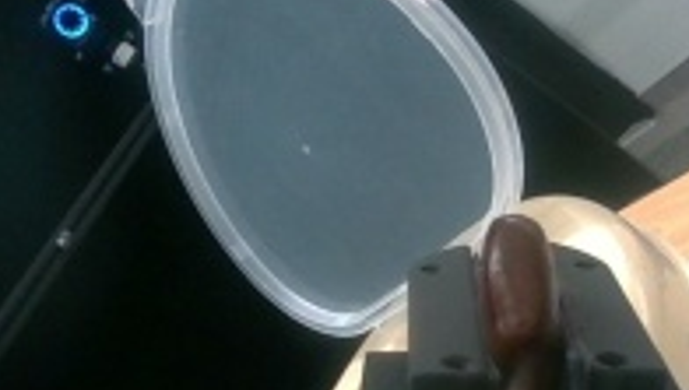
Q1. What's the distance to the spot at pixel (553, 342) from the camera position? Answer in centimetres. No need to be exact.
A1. 8

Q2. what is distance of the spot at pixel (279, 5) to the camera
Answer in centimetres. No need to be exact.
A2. 22

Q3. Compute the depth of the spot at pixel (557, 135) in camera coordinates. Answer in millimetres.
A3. 1912

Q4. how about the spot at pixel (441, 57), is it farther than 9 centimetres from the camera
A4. yes

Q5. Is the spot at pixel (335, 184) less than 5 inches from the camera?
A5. no

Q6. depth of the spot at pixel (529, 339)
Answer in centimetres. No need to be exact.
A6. 8

